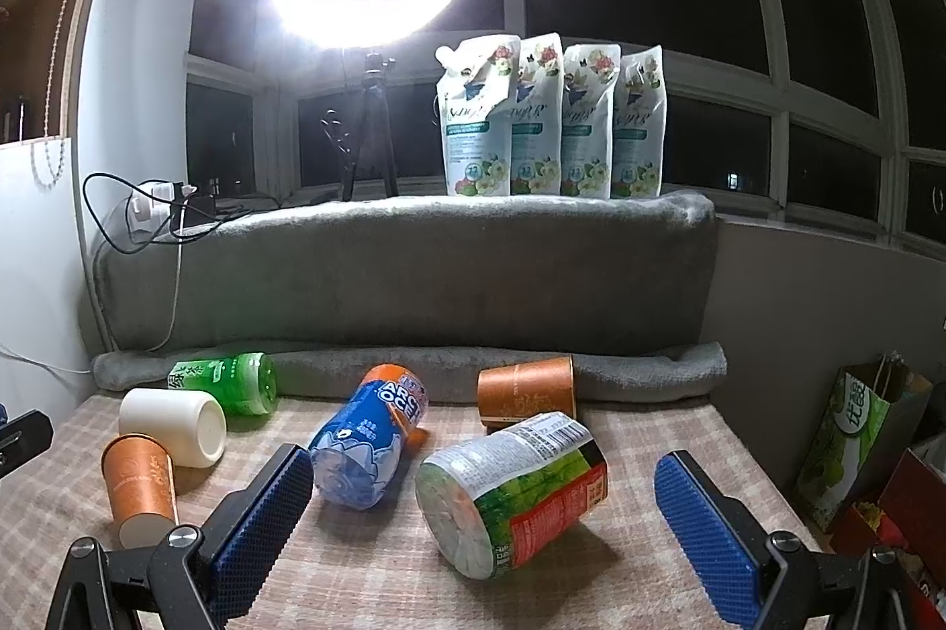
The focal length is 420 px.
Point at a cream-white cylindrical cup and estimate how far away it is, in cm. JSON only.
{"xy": [185, 423], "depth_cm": 27.8}
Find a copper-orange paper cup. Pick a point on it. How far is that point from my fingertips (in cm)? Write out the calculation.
Where the fingertips would meet: at (484, 448), depth ≈ 12.9 cm
Copper-orange paper cup: at (517, 392), depth ≈ 34.6 cm
Forward = object depth - fingertip depth = 34.6 - 12.9 = 21.7 cm
Right of the fingertips ≈ 3.0 cm
Down from the fingertips ≈ 1.2 cm
Total distance = √(forward² + right² + down²) = √(21.7² + 3.0² + 1.2²) = 21.9 cm
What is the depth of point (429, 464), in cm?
22.3
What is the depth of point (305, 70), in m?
0.94
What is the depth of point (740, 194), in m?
1.07
